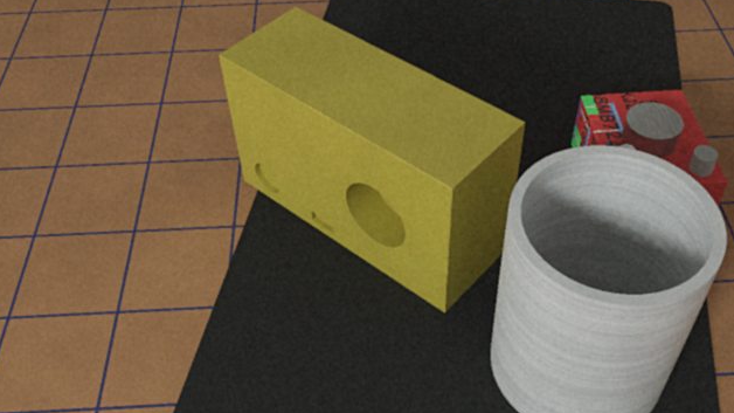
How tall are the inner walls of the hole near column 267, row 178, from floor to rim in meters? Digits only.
0.004
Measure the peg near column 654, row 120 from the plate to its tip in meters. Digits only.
0.015
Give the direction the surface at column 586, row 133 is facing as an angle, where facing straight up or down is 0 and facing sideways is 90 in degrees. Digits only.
90
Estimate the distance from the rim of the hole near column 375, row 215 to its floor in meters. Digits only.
0.023
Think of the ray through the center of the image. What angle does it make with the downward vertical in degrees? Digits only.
43
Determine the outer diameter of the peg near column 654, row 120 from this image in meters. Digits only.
0.032
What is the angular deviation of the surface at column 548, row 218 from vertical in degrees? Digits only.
0
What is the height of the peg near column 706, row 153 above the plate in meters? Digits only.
0.012
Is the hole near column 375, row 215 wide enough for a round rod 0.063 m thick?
No.
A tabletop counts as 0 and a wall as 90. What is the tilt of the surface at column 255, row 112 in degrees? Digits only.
90
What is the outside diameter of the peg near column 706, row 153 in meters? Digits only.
0.013
